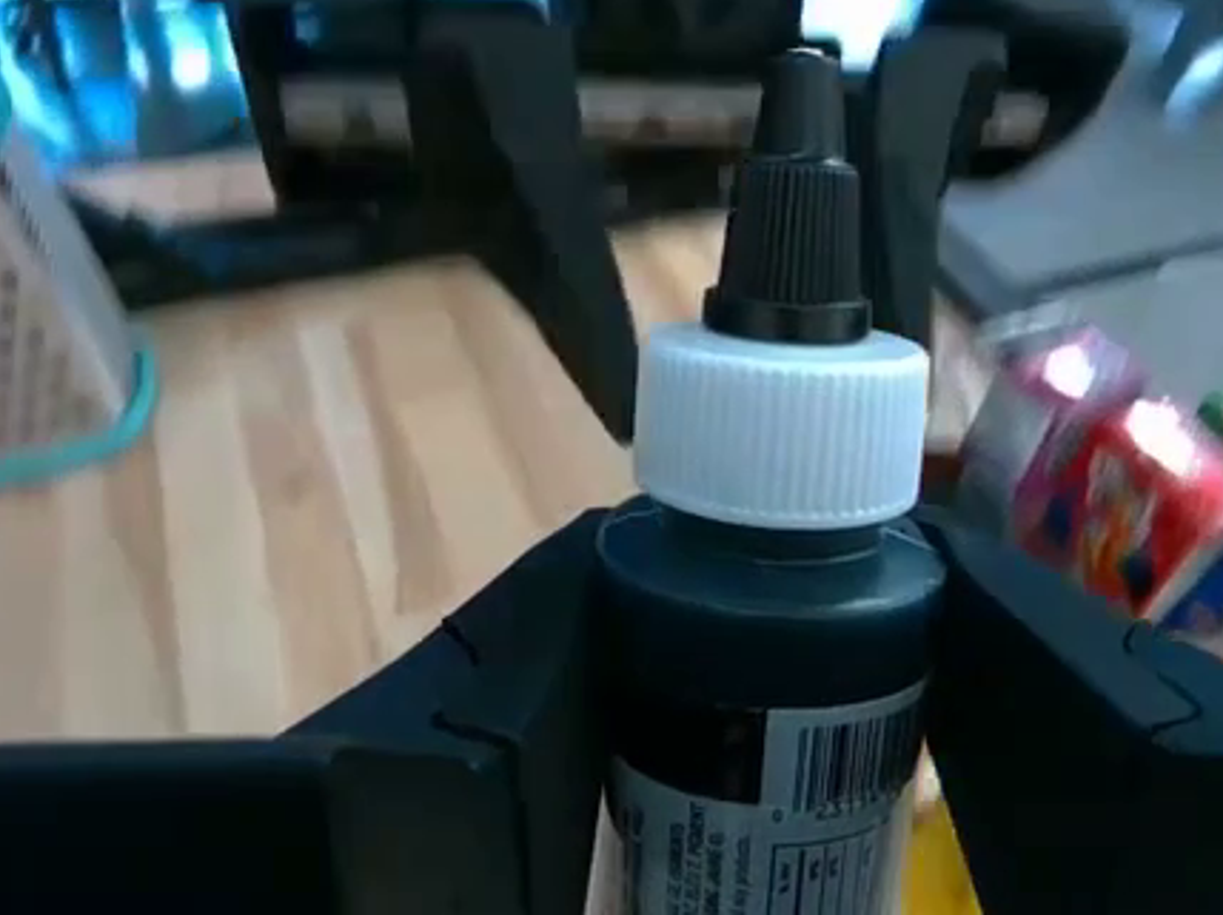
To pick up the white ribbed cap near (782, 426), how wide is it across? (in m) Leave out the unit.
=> 0.016
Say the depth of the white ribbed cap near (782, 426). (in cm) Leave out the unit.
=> 8.1
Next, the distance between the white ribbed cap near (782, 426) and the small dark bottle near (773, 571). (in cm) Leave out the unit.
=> 1.3
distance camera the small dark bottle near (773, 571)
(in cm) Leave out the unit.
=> 8.4
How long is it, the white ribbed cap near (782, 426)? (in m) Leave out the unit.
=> 0.027
